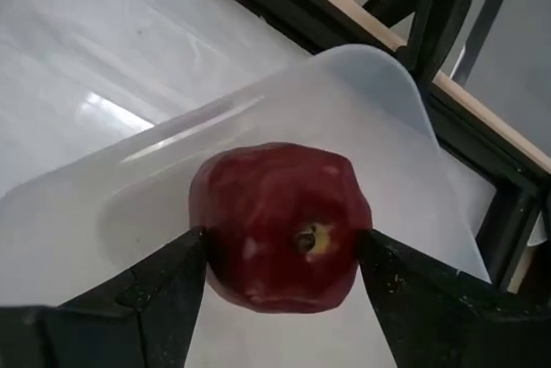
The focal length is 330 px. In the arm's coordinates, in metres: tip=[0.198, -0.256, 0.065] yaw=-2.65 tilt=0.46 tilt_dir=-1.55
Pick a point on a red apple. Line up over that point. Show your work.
Red apple: pixel (279, 227)
Spot straight below the gripper: (286, 241)
Error right in the image ≈ -0.005 m
Error up in the image ≈ 0.005 m
Image right, in the arm's axes = (cos(yaw), sin(yaw)) = (cos(-2.65), sin(-2.65)) = (-0.882, -0.472)
Image up, in the arm's axes = (-sin(yaw), cos(yaw)) = (0.472, -0.882)
Move = error right × image right + error up × image up = -0.005 × (-0.882, -0.472) + 0.005 × (0.472, -0.882) = (0.007, -0.002) m
Goal = tip + move = (0.198, -0.256) + (0.007, -0.002) = (0.205, -0.258) m
Distance to move = √(0.007² + (-0.002)²) = 0.007 m
Lined up before moving (within 0.02 m)? 0.007 < 0.02, so yes
